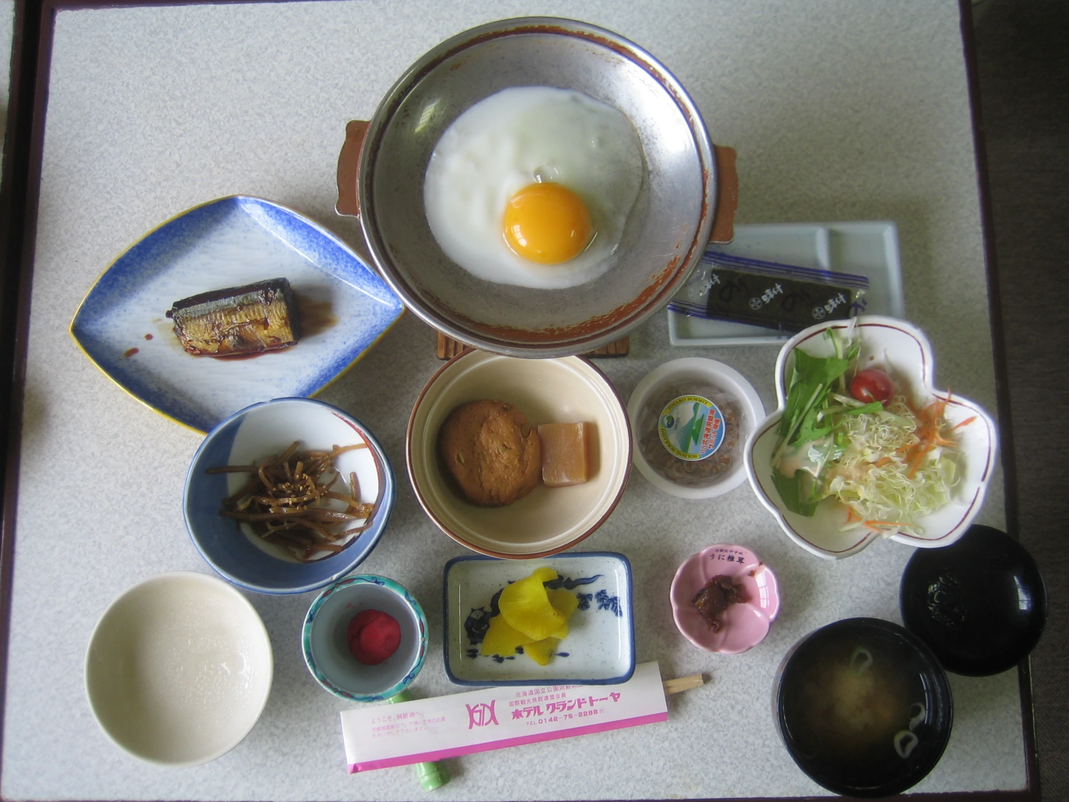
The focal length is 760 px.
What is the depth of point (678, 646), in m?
0.454
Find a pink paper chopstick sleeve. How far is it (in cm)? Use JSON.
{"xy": [495, 720], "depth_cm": 43.6}
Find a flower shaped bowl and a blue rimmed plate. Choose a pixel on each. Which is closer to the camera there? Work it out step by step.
Flower shaped bowl: at (916, 386), depth ≈ 42.1 cm
Blue rimmed plate: at (221, 265), depth ≈ 47.1 cm
Comparison: 42.1 < 47.1
Closer to the camera: flower shaped bowl
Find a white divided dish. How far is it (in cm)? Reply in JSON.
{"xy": [805, 254], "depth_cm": 46.6}
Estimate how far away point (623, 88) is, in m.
0.358
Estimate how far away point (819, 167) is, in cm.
48.6
